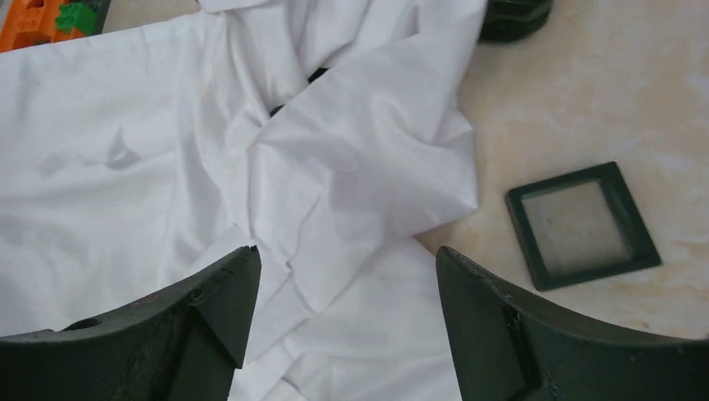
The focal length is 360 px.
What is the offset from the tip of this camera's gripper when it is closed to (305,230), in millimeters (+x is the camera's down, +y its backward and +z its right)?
(0, -117, -32)

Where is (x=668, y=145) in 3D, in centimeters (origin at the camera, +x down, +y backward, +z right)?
(-3.8, -23.9, 21.0)

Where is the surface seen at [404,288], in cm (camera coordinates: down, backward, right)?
(5.9, -24.8, 3.4)

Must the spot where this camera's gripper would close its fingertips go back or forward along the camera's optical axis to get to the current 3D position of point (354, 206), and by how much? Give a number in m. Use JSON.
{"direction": "forward", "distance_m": 0.101}

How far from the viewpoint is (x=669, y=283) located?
22.3cm

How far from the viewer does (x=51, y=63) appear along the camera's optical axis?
0.315m

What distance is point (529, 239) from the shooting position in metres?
0.233

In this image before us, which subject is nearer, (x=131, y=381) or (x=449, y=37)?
(x=131, y=381)

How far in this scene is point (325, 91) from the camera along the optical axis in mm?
281

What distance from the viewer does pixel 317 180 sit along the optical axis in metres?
0.264

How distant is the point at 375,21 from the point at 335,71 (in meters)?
0.045

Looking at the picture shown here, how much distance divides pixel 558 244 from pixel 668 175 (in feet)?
0.272

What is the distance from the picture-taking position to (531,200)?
0.255 meters

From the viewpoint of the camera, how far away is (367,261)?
0.819ft

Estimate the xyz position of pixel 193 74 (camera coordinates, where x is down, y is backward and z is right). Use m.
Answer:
(-0.110, -0.308, -0.138)

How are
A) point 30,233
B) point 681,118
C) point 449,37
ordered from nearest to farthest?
1. point 449,37
2. point 681,118
3. point 30,233

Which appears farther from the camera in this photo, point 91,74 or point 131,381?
point 91,74

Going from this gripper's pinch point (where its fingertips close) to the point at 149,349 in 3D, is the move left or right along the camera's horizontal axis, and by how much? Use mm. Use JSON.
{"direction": "left", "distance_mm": 35}

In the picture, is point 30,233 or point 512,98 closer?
point 512,98

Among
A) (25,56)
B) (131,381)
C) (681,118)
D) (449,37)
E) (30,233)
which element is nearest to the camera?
(131,381)

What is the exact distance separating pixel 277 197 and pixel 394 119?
4.19 inches

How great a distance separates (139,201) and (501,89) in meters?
0.333

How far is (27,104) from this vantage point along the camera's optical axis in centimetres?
32.7

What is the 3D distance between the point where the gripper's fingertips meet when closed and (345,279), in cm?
10.4

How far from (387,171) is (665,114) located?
7.63 inches

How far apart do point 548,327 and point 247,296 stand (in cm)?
9.8

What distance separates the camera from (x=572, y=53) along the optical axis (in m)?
0.270
